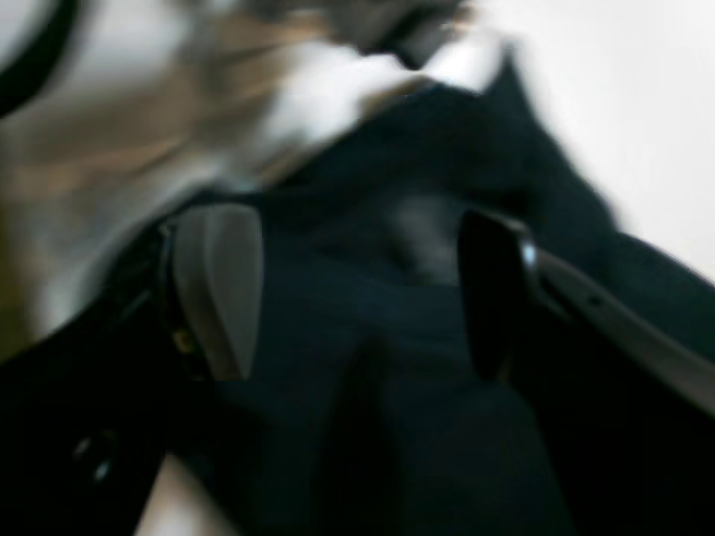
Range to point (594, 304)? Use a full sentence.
The depth of point (594, 304) is 73mm.

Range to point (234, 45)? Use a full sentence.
The depth of point (234, 45) is 212mm.

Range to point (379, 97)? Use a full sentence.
The depth of point (379, 97) is 222mm.

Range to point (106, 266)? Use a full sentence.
The depth of point (106, 266) is 186mm.

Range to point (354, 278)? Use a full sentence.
The depth of point (354, 278) is 202mm.

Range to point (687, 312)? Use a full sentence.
The depth of point (687, 312) is 229mm.

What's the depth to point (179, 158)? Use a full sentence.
Seen from the camera, point (179, 158) lies at a depth of 199mm.

